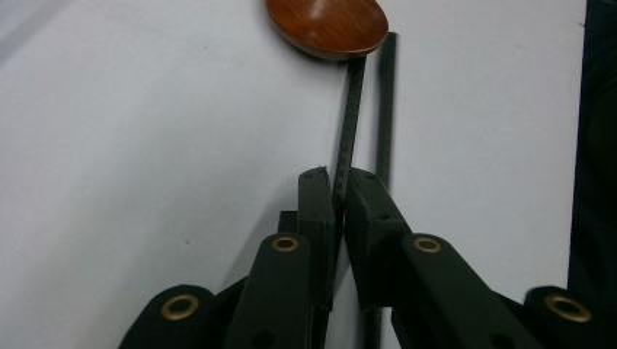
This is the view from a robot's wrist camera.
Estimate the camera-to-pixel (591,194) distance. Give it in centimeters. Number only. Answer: 21.1
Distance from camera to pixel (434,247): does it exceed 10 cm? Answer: No
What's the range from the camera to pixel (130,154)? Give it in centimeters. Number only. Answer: 11.8
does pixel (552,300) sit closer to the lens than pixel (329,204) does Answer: Yes
